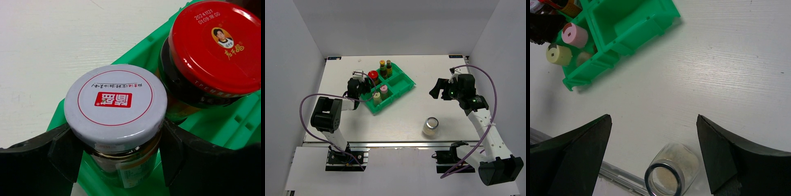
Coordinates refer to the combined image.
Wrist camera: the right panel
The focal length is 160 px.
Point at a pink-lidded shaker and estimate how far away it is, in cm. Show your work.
Pixel: (575, 34)
Opposite edges: (570, 44), (579, 26)
Size in pixels = √((579 − 570)² + (44 − 26)²) = 20 px
Real size ≈ 4.4 cm
Depth = focal length × real size / size in pixels = 160 × 4.4 / 20 = 35.2 cm
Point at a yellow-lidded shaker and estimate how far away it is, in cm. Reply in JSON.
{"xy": [558, 55], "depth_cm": 36.0}
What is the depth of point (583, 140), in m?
0.095
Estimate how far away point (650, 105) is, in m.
0.391
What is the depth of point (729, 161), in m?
0.080
